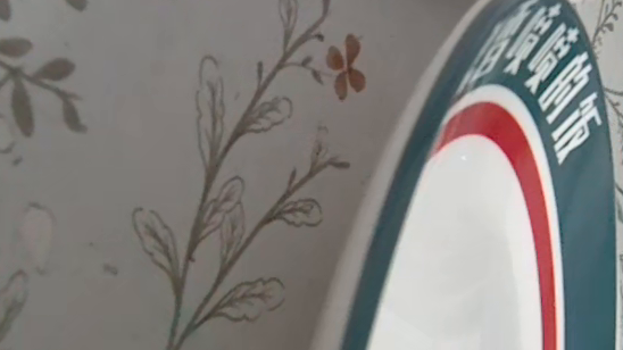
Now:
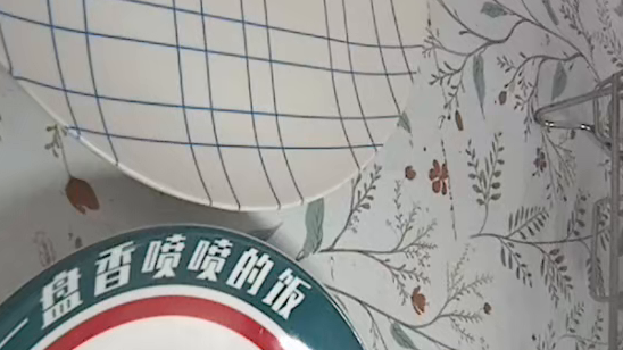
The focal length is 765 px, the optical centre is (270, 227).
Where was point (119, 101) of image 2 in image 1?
out of view
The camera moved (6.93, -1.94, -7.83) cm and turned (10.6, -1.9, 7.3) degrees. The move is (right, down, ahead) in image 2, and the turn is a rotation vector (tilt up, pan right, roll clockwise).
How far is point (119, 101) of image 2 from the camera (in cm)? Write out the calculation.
Match in image 1: out of view, so can't triangulate
Depth ~ 23.6 cm
